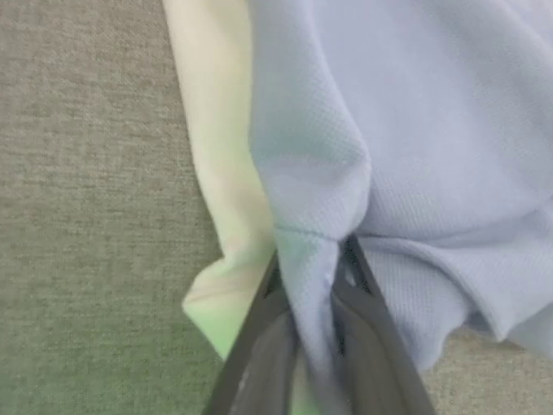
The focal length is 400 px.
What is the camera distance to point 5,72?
0.105m

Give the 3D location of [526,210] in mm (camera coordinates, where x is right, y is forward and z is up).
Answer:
(74, 112, -1)

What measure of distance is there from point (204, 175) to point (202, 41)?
38 mm

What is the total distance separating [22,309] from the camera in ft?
0.324

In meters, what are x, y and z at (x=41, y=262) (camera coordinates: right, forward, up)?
(-0.058, 0.101, -0.013)

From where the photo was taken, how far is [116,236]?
0.349ft

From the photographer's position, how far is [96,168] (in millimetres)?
108

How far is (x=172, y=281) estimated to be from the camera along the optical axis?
0.356 ft

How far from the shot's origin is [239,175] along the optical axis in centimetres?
10.8

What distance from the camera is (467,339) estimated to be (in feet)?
0.443

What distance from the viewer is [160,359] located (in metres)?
0.106

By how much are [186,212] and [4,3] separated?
0.073m

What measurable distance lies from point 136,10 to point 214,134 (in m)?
0.044

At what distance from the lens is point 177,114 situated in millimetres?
116

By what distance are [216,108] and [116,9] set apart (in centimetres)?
4.1

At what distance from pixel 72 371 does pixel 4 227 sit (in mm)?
39

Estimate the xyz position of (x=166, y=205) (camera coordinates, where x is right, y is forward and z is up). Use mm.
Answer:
(-30, 111, 1)
